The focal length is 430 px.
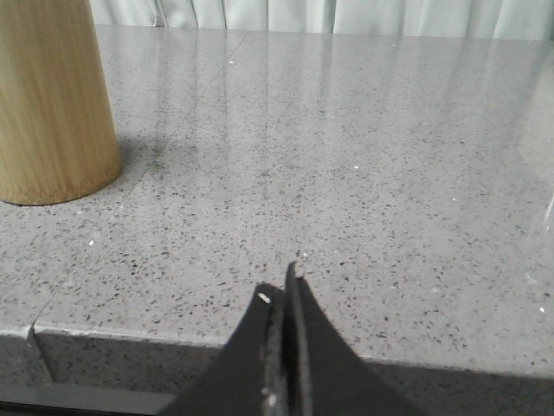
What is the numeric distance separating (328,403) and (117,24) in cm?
79.8

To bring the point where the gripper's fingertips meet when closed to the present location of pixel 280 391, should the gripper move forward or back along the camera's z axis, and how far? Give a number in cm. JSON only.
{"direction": "back", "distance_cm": 2.3}

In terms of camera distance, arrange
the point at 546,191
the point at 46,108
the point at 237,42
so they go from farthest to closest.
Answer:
the point at 237,42 → the point at 546,191 → the point at 46,108

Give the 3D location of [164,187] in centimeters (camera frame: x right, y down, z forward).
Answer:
(-7.3, -0.7, 28.3)

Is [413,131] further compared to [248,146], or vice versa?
[413,131]

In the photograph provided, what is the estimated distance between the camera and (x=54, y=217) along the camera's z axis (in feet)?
0.83

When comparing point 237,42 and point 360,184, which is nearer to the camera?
point 360,184

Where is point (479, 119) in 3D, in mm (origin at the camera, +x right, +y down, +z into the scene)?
(188, -73, 395)

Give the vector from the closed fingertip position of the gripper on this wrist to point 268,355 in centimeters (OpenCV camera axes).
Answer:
(-0.4, -0.3, -3.8)

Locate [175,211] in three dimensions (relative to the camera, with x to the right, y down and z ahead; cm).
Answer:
(-6.0, 0.8, 25.9)

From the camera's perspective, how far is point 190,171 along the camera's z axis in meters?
0.30

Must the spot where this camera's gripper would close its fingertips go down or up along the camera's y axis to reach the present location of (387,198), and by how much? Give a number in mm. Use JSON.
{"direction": "up", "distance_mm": 32}

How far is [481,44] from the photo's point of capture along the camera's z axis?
25.63 inches

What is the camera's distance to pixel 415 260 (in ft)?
0.74

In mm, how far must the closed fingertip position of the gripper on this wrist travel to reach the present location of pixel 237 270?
101

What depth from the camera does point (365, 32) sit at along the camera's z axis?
0.70m

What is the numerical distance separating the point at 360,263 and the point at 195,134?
195mm

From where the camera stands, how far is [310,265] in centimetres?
21.9

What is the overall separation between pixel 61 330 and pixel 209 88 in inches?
12.90

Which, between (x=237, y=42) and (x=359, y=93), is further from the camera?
(x=237, y=42)

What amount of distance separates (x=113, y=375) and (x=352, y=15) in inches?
25.83

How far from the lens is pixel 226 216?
0.26m

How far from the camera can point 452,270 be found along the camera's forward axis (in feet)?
0.72

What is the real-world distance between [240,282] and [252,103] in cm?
25.4

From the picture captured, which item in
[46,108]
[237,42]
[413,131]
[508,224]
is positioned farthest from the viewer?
[237,42]

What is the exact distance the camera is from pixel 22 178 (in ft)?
0.82

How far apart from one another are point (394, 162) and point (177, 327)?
0.672 ft
